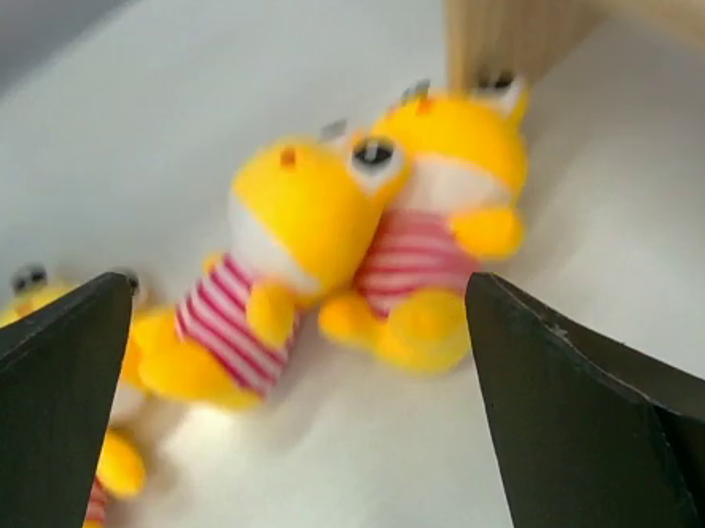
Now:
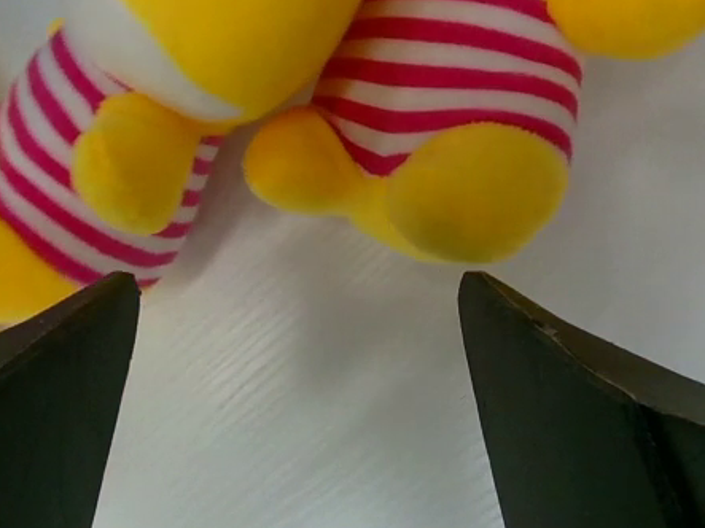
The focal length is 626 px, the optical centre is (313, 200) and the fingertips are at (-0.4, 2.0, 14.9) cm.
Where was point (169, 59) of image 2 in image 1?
[292, 257]
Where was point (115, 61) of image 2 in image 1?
[262, 263]
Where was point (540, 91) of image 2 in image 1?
[454, 272]
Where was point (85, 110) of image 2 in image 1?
[244, 288]
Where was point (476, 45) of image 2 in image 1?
[425, 252]
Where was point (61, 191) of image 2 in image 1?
[230, 330]
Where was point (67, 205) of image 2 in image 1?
[234, 337]
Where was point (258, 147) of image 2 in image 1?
[326, 309]
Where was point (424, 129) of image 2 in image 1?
[404, 293]
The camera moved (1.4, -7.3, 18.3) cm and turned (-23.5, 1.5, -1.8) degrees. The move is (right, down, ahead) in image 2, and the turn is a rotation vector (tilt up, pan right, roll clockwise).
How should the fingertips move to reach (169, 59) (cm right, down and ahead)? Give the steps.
Match in image 1: (292, 257)
Lens distortion: small
Without the rotation = (292, 257) rotated by (23.5, -1.5, 1.8) degrees = (276, -8)
Disparity in x = 276 - 169 = 107 px
Pixels from centre = 276 - 313 = -37 px
Depth = (focal length · move right - pixels from centre · move ahead) / disparity = (626 · 1.4 - (-37) · 18.3) / 107 = (876.4 - (-677.1)) / 107 = 1553.5 / 107 = 14.5 cm
Right of the camera = (x - centre x) · depth / focal length = (169 - 313) · 14.5 / 626 = -3.3 cm
Down from the camera = (y - centre y) · depth / focal length = (59 - 200) · 14.5 / 626 = -3.3 cm
Offset = (right, down, depth) - fingertips = (-3.3, -3.3, 14.5) - (-0.4, 2.0, 14.9) = (-2.9, -5.3, -0.4) cm
Is that point where the fingertips would close? no
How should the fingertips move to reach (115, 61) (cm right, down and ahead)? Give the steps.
Match in image 1: (262, 263)
Lens distortion: small
Without the rotation = (262, 263) rotated by (23.5, -1.5, 1.8) degrees = (245, -3)
Disparity in x = 245 - 115 = 130 px
Pixels from centre = 245 - 313 = -68 px
Depth = (focal length · move right - pixels from centre · move ahead) / disparity = (626 · 1.4 - (-68) · 18.3) / 130 = (876.4 - (-1244.4)) / 130 = 2120.8 / 130 = 16.3 cm
Right of the camera = (x - centre x) · depth / focal length = (115 - 313) · 16.3 / 626 = -5.2 cm
Down from the camera = (y - centre y) · depth / focal length = (61 - 200) · 16.3 / 626 = -3.6 cm
Offset = (right, down, depth) - fingertips = (-5.2, -3.6, 16.3) - (-0.4, 2.0, 14.9) = (-4.8, -5.6, 1.4) cm
Is that point where the fingertips would close? no
